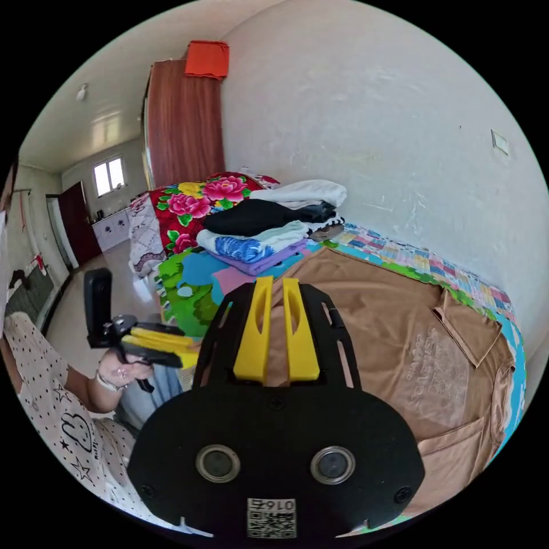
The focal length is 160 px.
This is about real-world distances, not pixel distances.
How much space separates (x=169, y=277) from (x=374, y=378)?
2.559 feet

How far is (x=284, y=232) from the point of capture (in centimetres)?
62.6

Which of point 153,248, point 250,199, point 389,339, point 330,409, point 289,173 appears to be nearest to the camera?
point 330,409

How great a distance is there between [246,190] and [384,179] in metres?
0.92

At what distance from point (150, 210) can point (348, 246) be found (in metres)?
1.18

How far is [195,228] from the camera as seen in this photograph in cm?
79.4

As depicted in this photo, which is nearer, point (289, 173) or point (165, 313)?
point (165, 313)

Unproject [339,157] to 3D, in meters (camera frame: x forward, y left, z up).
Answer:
(0.844, -0.421, 0.800)

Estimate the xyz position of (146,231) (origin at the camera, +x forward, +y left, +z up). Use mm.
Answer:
(689, 709, 257)

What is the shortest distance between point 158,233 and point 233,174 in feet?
2.66

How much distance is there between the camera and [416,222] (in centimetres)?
71.4

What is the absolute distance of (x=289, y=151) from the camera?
1057mm

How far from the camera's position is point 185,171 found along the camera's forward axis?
50.25 inches

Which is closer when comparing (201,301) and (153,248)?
(201,301)

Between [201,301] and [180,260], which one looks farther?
[180,260]

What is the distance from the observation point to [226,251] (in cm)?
59.4

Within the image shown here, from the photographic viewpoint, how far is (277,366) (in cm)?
30.5

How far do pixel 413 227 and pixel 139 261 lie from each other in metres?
1.55

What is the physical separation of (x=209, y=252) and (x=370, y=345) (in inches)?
29.62

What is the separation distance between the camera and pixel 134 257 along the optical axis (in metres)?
0.64

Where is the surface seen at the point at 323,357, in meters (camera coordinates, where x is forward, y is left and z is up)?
(0.064, -0.021, -0.035)

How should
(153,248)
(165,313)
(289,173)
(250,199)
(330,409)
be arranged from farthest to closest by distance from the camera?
(289,173), (250,199), (153,248), (165,313), (330,409)

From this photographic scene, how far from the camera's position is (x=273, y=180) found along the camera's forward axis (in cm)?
119.9
